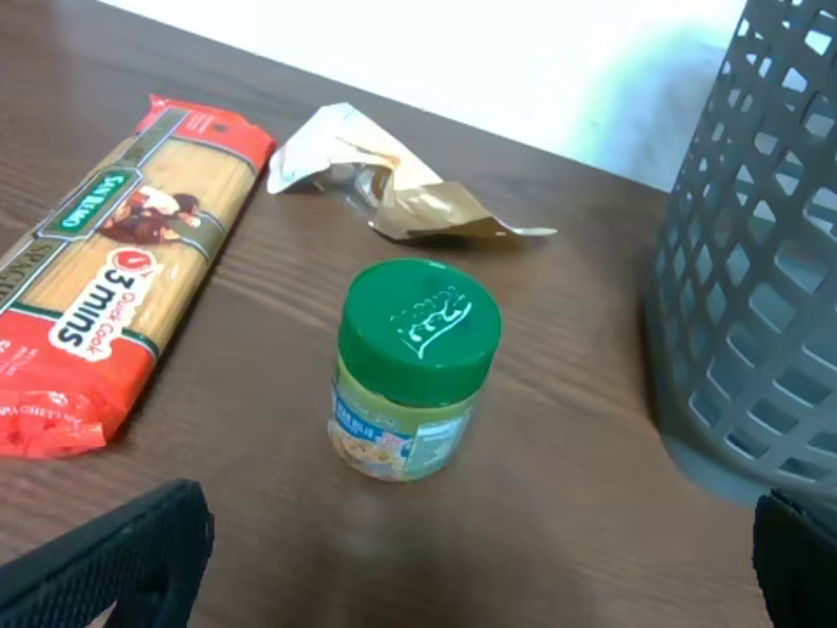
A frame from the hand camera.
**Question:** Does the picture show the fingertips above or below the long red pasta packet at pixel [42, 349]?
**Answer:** Below.

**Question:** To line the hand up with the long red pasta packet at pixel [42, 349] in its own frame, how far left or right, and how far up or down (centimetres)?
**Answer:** Left: 18.2 centimetres and down: 4.3 centimetres.

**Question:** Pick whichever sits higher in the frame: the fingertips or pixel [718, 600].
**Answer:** The fingertips.

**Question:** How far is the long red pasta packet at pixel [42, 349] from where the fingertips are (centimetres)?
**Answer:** 22.9 centimetres.

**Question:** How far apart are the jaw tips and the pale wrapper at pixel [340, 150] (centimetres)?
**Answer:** 36.1 centimetres.

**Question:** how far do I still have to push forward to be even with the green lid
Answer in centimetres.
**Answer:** 13.4 centimetres.

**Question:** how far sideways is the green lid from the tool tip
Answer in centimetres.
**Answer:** Left: 2.4 centimetres.

